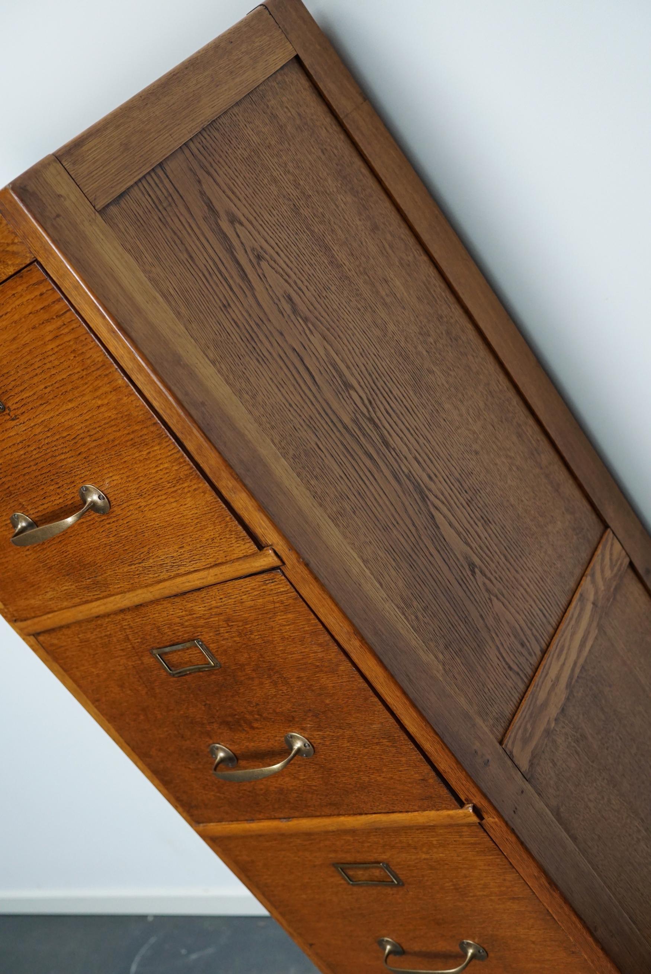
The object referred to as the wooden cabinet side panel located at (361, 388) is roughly fifty-eight centimetres long.
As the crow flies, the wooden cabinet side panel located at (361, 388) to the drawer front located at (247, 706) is thirty-two centimetres.
